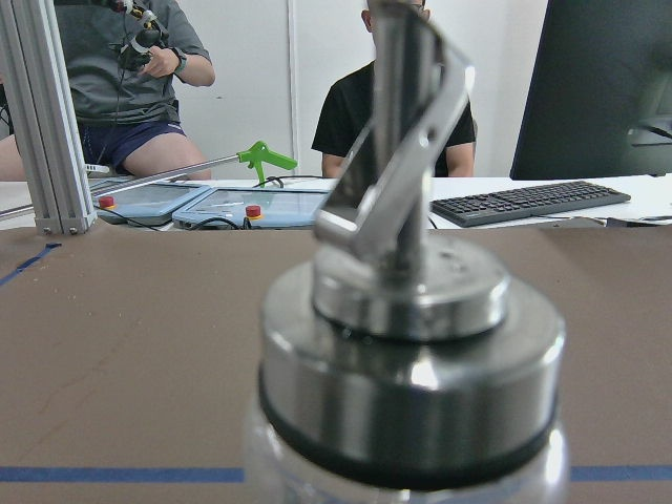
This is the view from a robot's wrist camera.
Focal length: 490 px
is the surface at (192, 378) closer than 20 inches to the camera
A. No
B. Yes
B.
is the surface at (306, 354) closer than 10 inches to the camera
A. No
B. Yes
B.
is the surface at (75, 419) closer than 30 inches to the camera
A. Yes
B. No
A.
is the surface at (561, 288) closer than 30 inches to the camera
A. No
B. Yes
B.
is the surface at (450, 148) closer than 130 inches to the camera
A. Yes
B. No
A.
